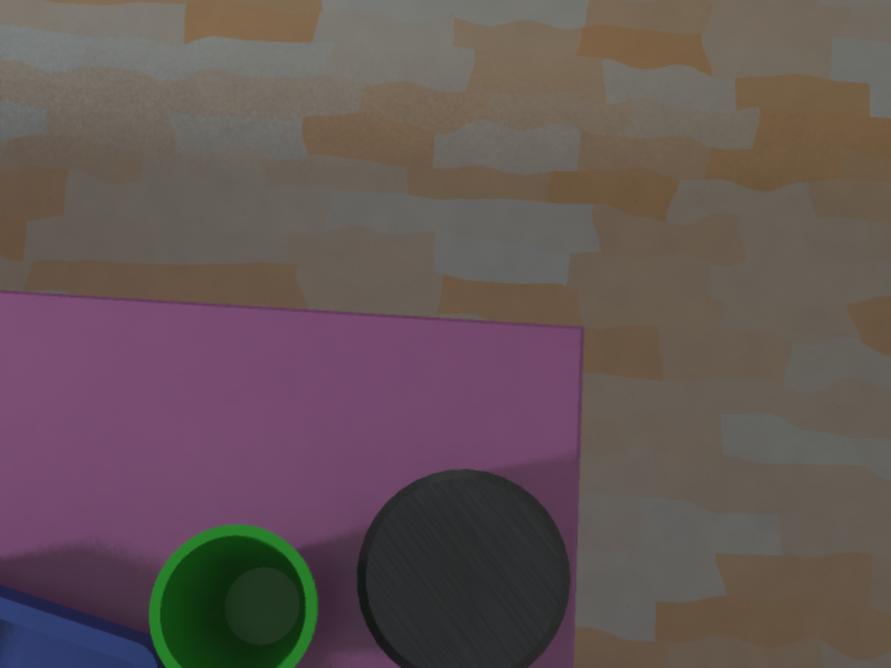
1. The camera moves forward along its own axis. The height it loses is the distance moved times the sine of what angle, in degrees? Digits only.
76
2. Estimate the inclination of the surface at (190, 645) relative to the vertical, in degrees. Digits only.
9
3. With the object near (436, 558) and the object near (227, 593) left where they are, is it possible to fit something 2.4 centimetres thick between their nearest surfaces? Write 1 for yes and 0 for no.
0
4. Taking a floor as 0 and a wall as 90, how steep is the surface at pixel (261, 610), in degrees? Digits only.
0
